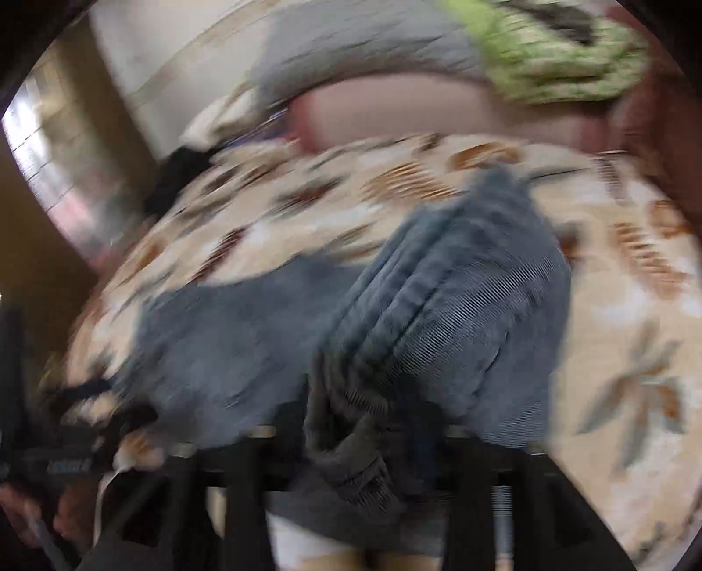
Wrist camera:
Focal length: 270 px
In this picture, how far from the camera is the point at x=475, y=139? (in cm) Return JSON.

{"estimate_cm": 44.5}

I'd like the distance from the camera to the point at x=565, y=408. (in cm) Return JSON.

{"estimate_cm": 15.7}

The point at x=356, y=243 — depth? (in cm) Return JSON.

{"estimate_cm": 33.0}

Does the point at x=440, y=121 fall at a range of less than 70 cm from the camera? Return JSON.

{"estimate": true}

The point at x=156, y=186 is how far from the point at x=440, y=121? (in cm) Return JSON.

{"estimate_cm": 83.8}

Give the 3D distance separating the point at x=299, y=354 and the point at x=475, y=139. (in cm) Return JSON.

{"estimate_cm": 54.5}

